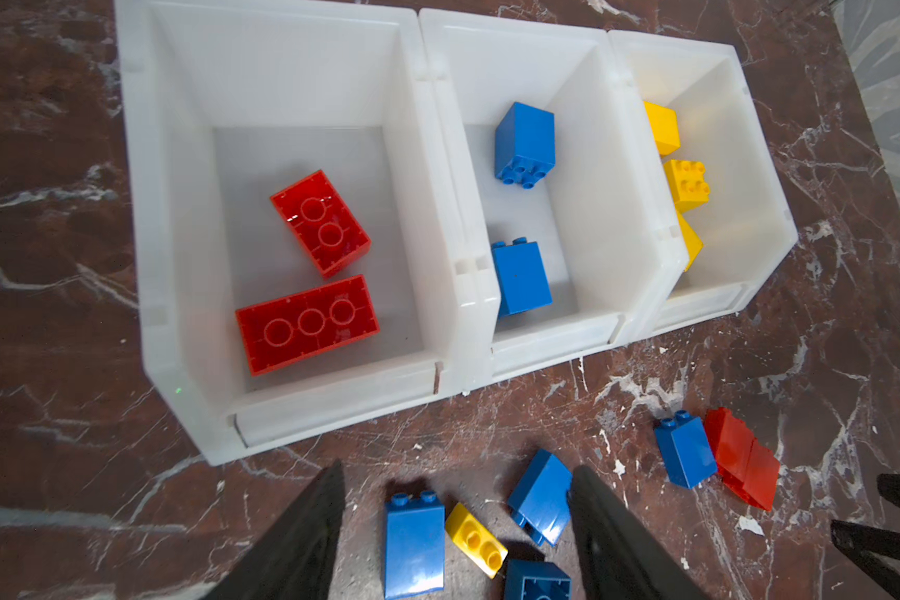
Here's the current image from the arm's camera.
Which side, right or left, should the arm veer to avoid clipping the blue brick at x=682, y=438?

Left

If x-coordinates increased from the right edge toward the left edge, would the blue lego at x=526, y=129 have a lower x-coordinate than the blue brick at x=682, y=438?

No

Which side of the red lego at x=293, y=327 would you tap to send it toward the middle of the picture, left or right?

Left

If the camera had to face away from the red lego at x=293, y=327, which way would it rotate, left or right?

Right

